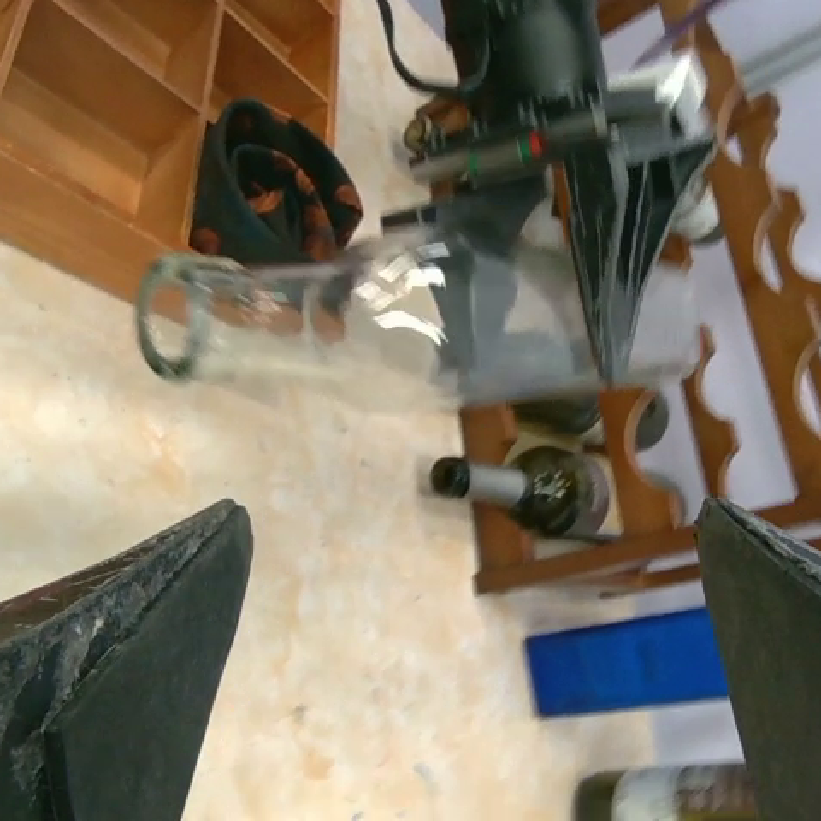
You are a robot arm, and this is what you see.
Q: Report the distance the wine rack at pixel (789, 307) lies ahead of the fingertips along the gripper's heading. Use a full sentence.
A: Only counting the approach direction, the wine rack at pixel (789, 307) is forward of the fingertip plane by 25.8 cm.
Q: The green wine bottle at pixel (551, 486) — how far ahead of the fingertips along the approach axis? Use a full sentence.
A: Measured along the approach axis, the fingertips are short of the green wine bottle at pixel (551, 486) by 23.1 cm.
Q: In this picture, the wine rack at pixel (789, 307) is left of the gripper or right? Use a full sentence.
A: With the gripper as reference, the wine rack at pixel (789, 307) sits to the right.
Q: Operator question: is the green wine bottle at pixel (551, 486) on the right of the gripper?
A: yes
